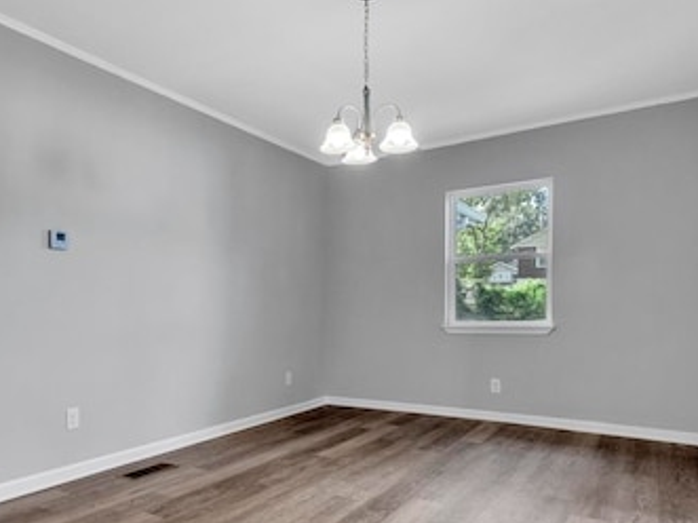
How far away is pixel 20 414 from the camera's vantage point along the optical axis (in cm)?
278

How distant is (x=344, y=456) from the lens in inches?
151

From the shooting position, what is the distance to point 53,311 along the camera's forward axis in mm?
3026

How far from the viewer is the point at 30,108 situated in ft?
9.78

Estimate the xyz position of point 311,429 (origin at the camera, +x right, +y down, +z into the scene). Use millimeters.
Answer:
(-359, 1478, 4676)

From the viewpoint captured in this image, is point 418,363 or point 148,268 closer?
point 148,268

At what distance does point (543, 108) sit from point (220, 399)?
3.54 meters

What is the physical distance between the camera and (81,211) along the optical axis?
3242mm

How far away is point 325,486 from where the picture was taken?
316 cm

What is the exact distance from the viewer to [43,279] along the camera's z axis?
297 cm

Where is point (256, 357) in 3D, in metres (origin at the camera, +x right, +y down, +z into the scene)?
(-0.88, 0.89, 4.89)

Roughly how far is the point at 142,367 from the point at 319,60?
2407 mm

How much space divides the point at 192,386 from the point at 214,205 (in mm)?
1501

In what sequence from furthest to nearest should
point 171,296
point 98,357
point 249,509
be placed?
1. point 171,296
2. point 98,357
3. point 249,509

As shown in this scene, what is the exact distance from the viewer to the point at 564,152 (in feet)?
16.8

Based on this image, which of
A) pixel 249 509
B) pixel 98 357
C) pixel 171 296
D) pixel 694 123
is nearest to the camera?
pixel 249 509

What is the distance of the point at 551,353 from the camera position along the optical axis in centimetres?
499

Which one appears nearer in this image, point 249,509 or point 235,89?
point 249,509

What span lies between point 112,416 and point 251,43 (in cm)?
255

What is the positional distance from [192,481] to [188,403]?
3.34 feet

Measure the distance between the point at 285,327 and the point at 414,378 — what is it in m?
1.37

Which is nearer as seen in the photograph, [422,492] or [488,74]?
[422,492]

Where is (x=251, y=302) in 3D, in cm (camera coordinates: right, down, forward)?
(-91, 38, 488)
